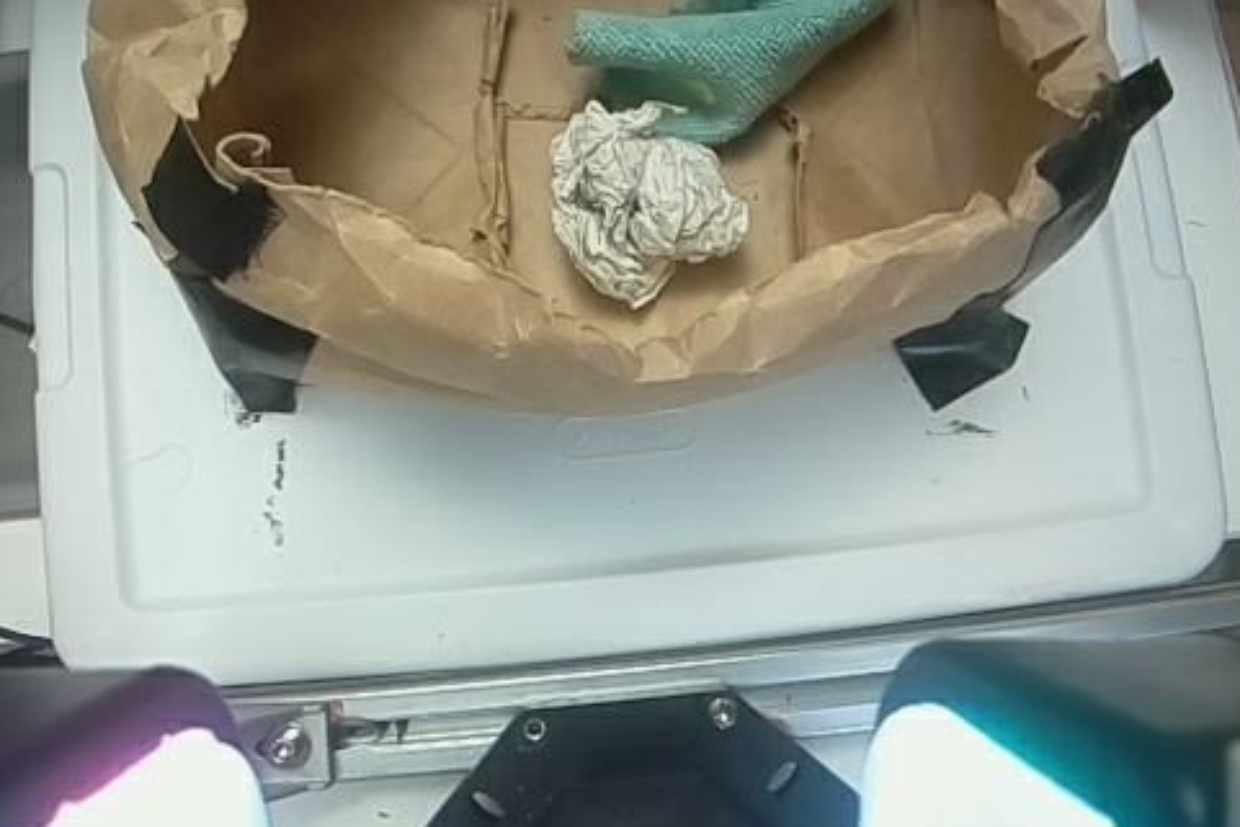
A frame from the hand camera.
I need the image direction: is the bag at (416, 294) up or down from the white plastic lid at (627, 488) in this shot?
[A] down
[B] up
B
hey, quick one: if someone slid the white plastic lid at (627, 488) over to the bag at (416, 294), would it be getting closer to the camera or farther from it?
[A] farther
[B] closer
B
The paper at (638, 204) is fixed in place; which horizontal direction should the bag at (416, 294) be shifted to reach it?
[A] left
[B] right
B
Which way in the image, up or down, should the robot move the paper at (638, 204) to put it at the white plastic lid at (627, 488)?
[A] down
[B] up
A
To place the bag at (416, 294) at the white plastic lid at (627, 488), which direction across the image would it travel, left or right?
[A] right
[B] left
A
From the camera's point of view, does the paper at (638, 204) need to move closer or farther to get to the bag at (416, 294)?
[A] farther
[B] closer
B
